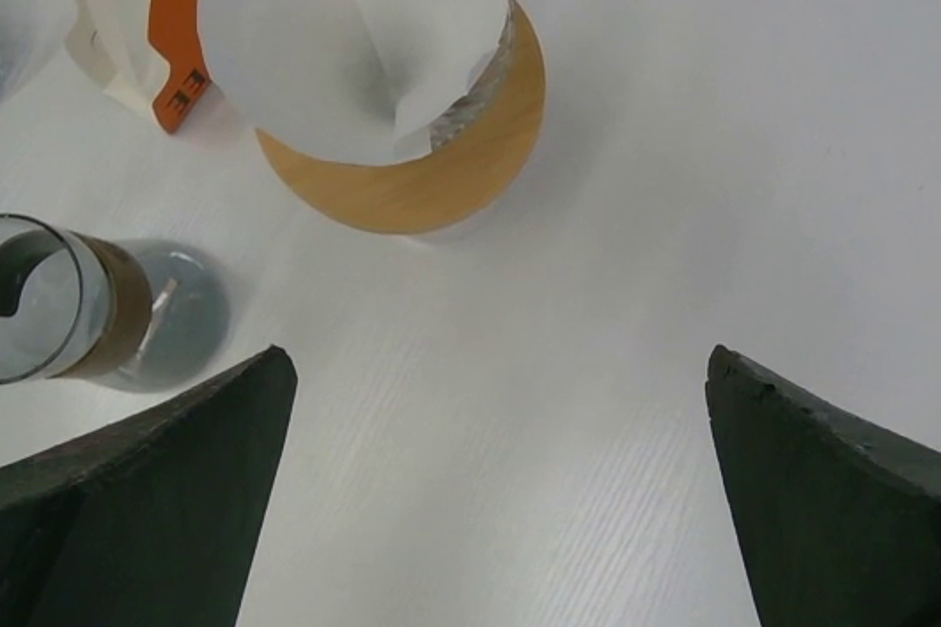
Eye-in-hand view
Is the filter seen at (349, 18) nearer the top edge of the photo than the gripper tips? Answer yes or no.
Yes
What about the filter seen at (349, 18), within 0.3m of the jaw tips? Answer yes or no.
Yes
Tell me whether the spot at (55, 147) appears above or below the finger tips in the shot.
Above
